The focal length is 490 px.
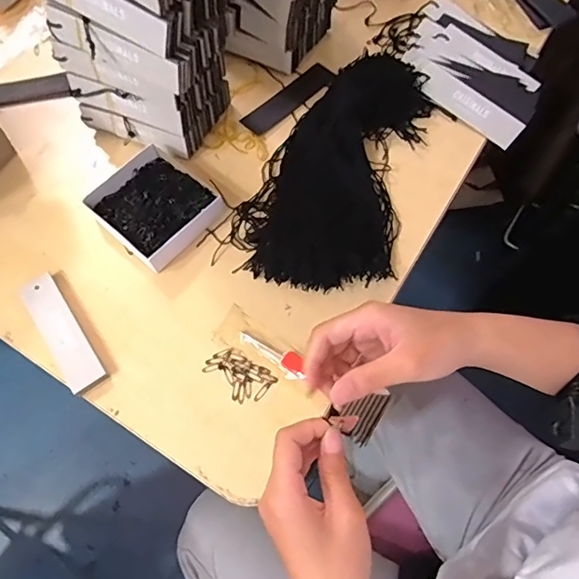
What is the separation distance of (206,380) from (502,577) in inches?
12.08

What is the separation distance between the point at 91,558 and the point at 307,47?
104.7 cm

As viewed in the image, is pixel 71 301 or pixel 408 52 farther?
pixel 408 52

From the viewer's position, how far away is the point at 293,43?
0.541 metres

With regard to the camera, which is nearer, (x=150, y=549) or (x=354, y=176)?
(x=354, y=176)

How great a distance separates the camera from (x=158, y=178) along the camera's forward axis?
0.513m

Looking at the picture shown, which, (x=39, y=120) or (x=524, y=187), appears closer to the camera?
(x=39, y=120)

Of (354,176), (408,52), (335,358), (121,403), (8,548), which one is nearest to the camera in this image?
(335,358)

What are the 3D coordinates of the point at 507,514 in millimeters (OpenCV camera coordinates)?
(207, 214, 467)

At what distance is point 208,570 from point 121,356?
12.66 inches

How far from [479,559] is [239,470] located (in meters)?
0.242

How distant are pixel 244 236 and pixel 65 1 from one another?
0.245 m

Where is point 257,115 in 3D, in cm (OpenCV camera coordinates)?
(-3.6, -19.7, 55.6)

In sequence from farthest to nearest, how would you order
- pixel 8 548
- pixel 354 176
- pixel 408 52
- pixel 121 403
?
pixel 8 548, pixel 408 52, pixel 354 176, pixel 121 403

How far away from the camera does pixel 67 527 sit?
3.484ft

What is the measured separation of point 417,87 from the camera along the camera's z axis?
1.780ft

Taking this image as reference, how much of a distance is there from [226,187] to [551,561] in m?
0.424

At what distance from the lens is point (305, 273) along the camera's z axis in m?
0.462

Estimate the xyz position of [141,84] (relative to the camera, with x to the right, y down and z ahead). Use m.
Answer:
(-0.138, -0.192, 0.458)

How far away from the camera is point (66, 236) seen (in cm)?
50.6

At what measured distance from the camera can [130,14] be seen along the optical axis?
39.1 cm

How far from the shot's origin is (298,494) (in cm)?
30.4

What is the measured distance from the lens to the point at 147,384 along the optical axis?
1.423 ft
